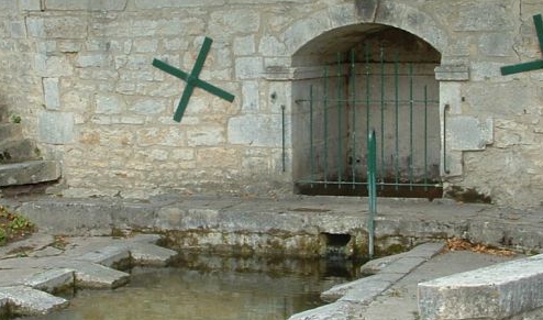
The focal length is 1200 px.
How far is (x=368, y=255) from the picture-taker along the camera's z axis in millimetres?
9989

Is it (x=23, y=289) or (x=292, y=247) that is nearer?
(x=23, y=289)

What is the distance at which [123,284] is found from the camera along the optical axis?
9.37m

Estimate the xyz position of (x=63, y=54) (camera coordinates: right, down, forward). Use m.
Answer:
(-2.01, -1.02, 11.60)

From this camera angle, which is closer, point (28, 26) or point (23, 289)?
point (23, 289)

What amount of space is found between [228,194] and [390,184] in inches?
59.8

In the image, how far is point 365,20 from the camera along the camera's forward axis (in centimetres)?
1051

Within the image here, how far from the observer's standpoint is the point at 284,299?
8986 mm

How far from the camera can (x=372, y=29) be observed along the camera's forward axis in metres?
11.0

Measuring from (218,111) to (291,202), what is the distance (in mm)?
1153

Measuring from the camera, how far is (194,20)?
11.1 m

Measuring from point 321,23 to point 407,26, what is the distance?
775 millimetres

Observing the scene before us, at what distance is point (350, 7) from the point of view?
1058cm

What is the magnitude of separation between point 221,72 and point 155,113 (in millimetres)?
782

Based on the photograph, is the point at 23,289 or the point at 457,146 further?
the point at 457,146

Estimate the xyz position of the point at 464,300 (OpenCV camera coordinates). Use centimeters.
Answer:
(99, 72, 617)

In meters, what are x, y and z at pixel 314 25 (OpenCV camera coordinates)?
(0.39, -1.19, 10.73)

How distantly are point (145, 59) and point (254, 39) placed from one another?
110 centimetres

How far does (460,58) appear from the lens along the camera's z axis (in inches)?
410

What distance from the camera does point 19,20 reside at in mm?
11908

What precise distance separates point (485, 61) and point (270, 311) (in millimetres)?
3163
